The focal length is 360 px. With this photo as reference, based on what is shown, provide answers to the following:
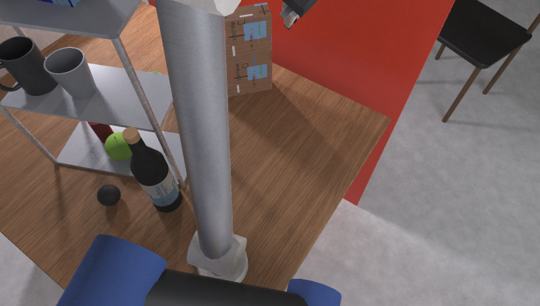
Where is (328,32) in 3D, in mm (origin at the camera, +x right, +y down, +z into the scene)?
(184, -381, 1127)

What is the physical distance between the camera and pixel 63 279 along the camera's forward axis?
32.95 inches

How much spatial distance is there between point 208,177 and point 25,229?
0.674 meters

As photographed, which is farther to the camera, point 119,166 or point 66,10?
point 119,166

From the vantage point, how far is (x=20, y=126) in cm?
85.8

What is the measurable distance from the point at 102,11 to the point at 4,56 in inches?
13.69

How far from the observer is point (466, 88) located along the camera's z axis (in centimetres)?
186.5

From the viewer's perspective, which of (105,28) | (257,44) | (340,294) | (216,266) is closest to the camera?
(105,28)

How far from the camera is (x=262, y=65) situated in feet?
3.478

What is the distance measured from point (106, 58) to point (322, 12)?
2.471 feet

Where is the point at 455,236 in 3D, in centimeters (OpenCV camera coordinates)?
(90.2, 40.5, 173.5)

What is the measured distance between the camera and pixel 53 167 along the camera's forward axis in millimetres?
1003

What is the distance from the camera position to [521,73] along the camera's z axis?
2.323 meters

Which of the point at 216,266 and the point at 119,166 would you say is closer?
the point at 216,266

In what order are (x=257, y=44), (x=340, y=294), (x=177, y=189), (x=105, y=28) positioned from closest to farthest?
(x=105, y=28)
(x=340, y=294)
(x=177, y=189)
(x=257, y=44)

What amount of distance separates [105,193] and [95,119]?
217mm

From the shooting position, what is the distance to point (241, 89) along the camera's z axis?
1.126 m

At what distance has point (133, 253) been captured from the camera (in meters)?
0.428

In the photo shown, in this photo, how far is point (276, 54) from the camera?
1342mm

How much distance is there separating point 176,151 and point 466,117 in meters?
1.832

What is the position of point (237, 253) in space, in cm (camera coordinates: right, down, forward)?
(-6.6, 20.5, 72.3)

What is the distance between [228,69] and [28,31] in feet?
2.390
